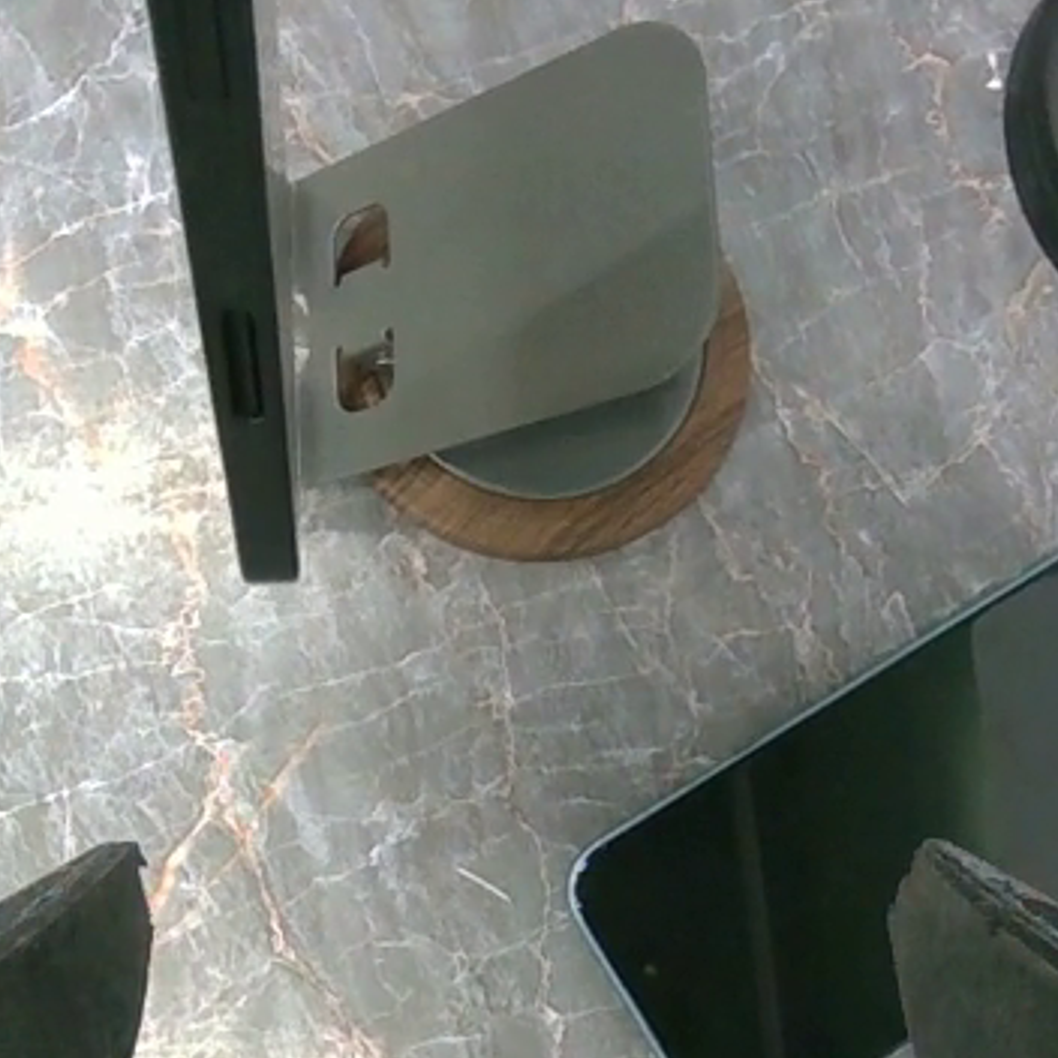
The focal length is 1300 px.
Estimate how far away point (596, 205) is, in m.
0.23
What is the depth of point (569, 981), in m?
0.28
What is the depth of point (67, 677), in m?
0.27
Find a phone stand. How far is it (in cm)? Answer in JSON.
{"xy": [518, 308], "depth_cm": 23.7}
